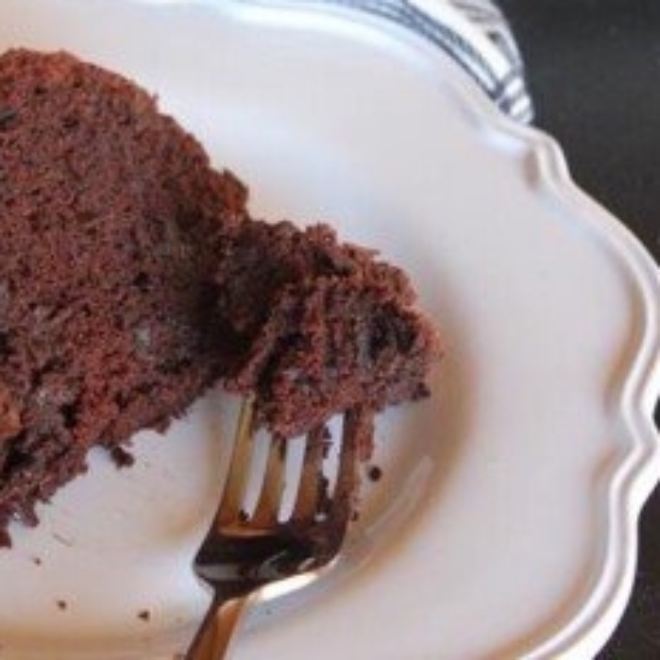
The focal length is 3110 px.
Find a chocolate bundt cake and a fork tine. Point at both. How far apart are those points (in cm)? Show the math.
Chocolate bundt cake: pixel (38, 296), depth ≈ 55.1 cm
Fork tine: pixel (239, 465), depth ≈ 54.1 cm
Difference in the image plane ≈ 4.6 cm
Depth difference = 55.1 - 54.1 = 1.0 cm
Straight-line distance = √(difference in the image plane² + depth difference²) = √(4.6² + 1.0²) = 4.7 cm
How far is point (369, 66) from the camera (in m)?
0.614
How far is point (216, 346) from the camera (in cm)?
55.8
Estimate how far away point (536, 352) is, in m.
0.559
